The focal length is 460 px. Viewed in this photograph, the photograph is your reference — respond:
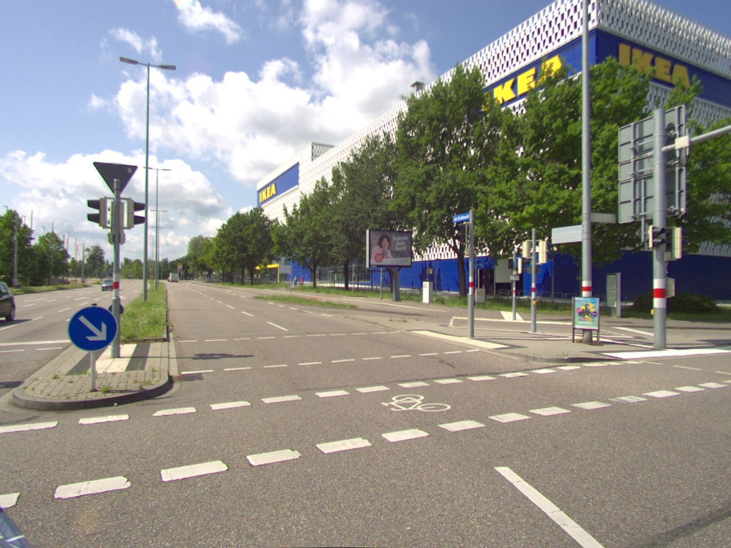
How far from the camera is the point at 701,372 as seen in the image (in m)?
9.78

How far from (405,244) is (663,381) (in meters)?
27.3

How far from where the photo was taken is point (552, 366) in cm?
954

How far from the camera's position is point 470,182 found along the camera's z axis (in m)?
34.3

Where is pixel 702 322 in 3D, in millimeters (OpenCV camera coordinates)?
(18227, 2543, 25822)

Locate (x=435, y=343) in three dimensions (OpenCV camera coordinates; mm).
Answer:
(2097, 2030, 13908)

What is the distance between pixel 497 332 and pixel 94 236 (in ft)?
52.7

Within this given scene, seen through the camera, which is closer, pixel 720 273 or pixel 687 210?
pixel 687 210

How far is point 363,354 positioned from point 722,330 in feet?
66.9

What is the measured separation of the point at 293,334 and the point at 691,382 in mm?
11172

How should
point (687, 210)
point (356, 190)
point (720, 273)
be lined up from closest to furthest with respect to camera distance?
point (687, 210) < point (356, 190) < point (720, 273)

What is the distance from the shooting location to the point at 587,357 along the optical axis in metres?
11.6

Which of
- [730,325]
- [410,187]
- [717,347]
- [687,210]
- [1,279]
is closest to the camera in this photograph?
[687,210]

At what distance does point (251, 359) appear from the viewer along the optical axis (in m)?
10.6

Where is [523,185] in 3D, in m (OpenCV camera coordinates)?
(9.39, -5.13, 27.75)

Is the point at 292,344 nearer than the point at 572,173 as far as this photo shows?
Yes

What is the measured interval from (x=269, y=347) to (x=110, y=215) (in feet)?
18.1

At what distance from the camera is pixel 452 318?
26.6 meters

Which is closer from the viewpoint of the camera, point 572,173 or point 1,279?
point 572,173

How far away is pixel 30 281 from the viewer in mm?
61604

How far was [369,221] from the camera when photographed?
4566 centimetres

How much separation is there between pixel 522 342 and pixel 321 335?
6.61 meters

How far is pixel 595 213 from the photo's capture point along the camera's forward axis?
25.0 meters
